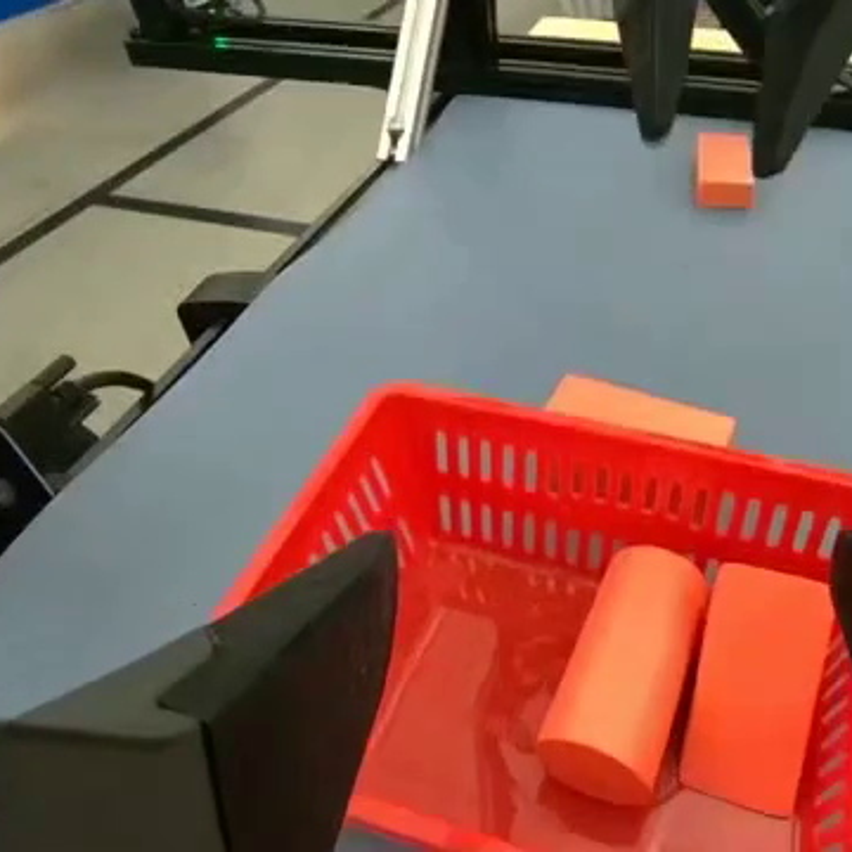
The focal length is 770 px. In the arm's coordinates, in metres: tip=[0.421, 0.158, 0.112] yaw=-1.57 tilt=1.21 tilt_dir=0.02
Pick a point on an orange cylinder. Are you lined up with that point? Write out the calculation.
Orange cylinder: at (602, 737)
Going straight down, the gripper lands at: (612, 848)
Gap right in the image ≈ -0.001 m
Gap up in the image ≈ 0.013 m
Image right, in the arm's axes = (cos(yaw), sin(yaw)) = (cos(-1.57), sin(-1.57)) = (0.001, -1.000)
Image up, in the arm's axes = (-sin(yaw), cos(yaw)) = (1.000, 0.001)
Move = gap right * image right + gap up * image up = -0.001 * (0.001, -1.000) + 0.013 * (1.000, 0.001) = (0.013, 0.001) m
New position = tip + move = (0.421, 0.158) + (0.013, 0.001) = (0.434, 0.159) m
Distance to move = sqrt(0.013^2 + 0.001^2) = 0.013 m
Lined up (within 0.02 m)? 0.013 < 0.02, so yes
